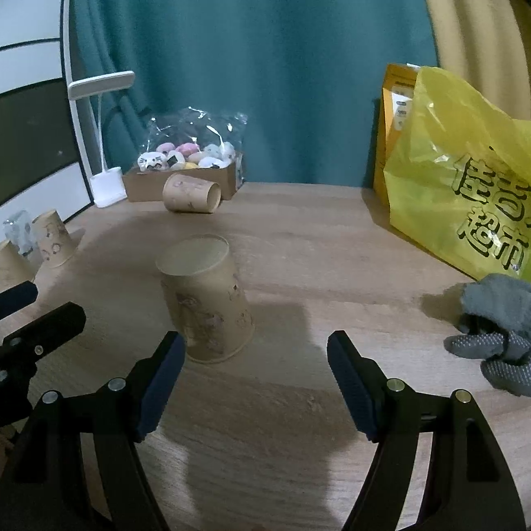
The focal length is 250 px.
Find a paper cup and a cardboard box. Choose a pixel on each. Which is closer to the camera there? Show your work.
Paper cup: at (203, 292), depth ≈ 16.0 cm
Cardboard box: at (142, 185), depth ≈ 47.6 cm
Compare the depths: 16.0 < 47.6
Answer: paper cup
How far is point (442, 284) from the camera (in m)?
0.228
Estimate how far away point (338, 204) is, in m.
0.412
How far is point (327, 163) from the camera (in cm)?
47.4
